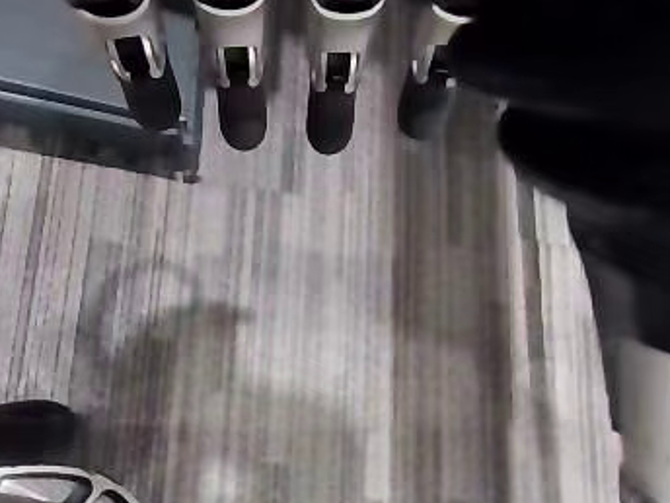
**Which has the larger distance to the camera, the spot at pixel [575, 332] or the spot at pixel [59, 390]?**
the spot at pixel [575, 332]

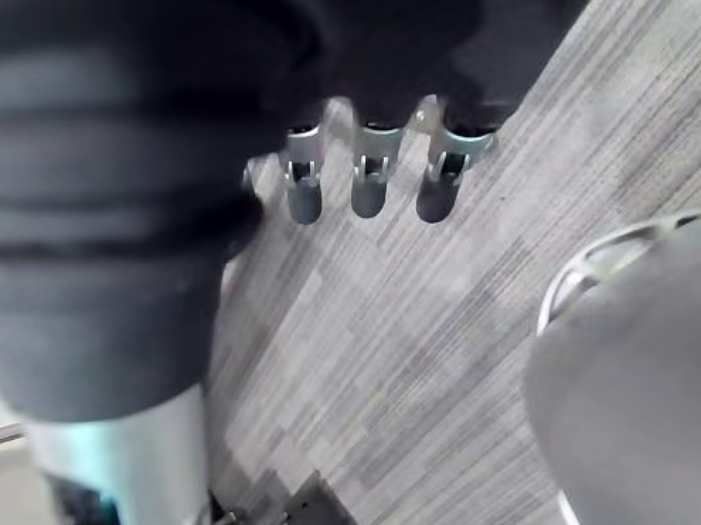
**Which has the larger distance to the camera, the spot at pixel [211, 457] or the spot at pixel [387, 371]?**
the spot at pixel [211, 457]

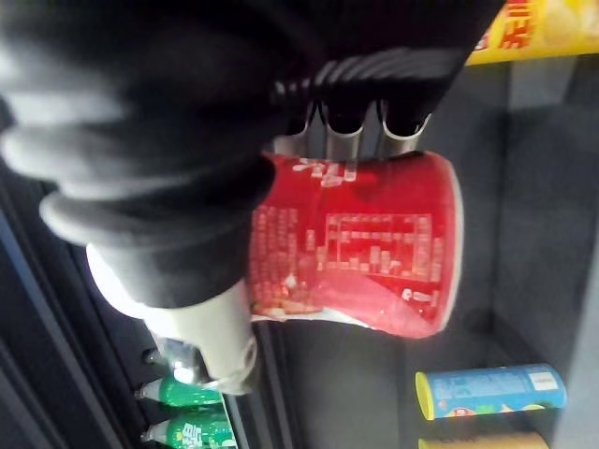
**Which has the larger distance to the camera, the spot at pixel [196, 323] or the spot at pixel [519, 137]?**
the spot at pixel [519, 137]

